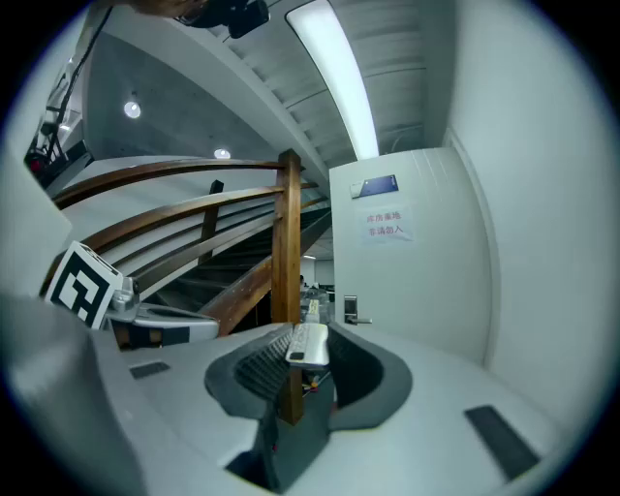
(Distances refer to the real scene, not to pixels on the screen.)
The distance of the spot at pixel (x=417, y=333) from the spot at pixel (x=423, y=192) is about 751 millimeters.
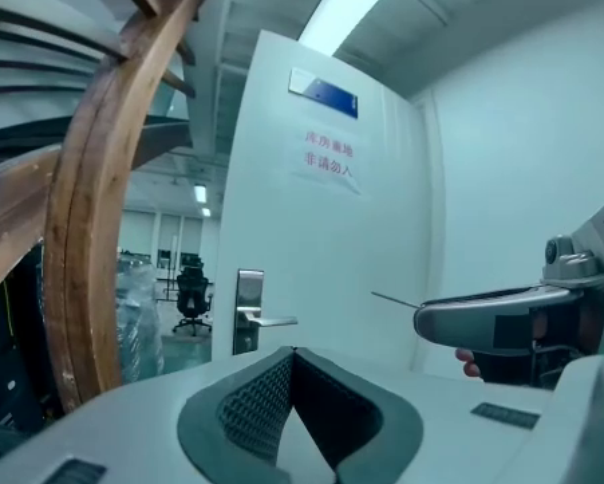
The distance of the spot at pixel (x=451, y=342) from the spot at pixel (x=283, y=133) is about 621 millimeters.
